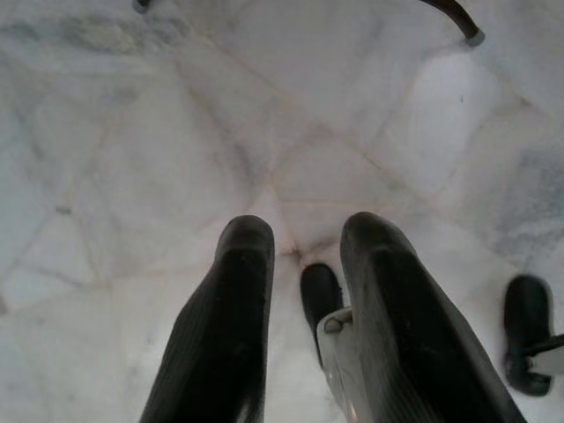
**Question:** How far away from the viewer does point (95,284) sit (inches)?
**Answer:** Roughly 27.2 inches.

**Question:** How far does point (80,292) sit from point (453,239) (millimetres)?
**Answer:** Roughly 714 millimetres in a straight line.

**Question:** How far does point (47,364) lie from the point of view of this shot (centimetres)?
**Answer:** Looks like 69.3 centimetres.

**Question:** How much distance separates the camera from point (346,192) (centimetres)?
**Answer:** 66.0 centimetres or so.

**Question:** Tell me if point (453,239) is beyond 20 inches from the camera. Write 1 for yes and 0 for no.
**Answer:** 1

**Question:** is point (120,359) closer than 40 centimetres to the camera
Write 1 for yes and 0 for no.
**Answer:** 0

